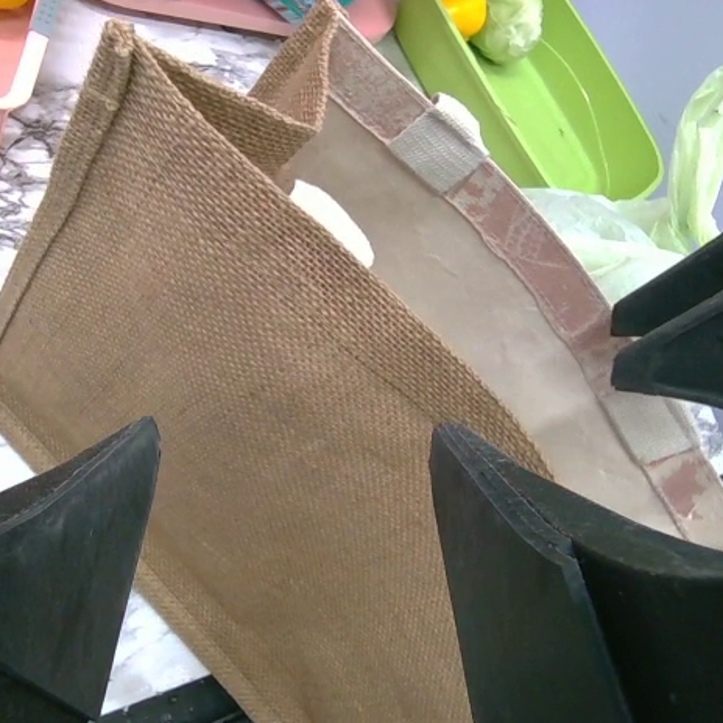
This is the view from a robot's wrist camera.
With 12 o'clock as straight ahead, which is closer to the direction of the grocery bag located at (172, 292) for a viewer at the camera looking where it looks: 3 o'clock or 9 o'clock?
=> 9 o'clock
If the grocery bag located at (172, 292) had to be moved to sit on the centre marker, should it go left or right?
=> right
